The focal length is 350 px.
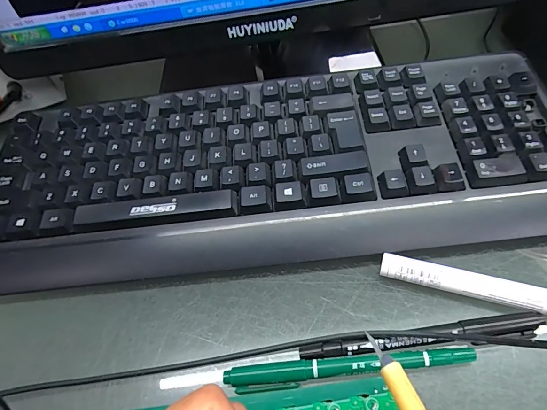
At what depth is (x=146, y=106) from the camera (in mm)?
305

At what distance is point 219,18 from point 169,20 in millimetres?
40

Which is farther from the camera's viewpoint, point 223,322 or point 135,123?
point 135,123

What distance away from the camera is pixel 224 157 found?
263 mm

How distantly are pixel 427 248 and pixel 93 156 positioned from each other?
0.257 m

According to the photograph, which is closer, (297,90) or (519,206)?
(519,206)

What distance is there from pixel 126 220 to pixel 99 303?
2.34 inches

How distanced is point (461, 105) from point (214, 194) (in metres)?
0.195

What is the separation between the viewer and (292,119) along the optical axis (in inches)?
10.66

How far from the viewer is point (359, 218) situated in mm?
235

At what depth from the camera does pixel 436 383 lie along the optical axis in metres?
0.190

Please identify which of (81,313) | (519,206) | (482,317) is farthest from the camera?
(81,313)

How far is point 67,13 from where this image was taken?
283mm

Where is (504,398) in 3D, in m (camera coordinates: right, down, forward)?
(0.124, 0.104, 0.181)

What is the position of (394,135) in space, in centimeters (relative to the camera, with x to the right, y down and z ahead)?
(9.2, -5.3, 26.0)

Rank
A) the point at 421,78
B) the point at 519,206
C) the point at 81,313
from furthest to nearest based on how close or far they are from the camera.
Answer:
the point at 421,78
the point at 81,313
the point at 519,206

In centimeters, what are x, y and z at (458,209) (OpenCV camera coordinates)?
(12.4, 0.3, 22.7)

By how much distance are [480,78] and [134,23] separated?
0.279 m

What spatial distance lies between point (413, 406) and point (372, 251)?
11.4cm

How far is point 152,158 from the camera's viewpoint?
273mm

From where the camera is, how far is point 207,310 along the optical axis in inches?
9.22

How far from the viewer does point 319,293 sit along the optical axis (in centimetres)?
23.0

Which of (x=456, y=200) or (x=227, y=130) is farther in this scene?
(x=227, y=130)
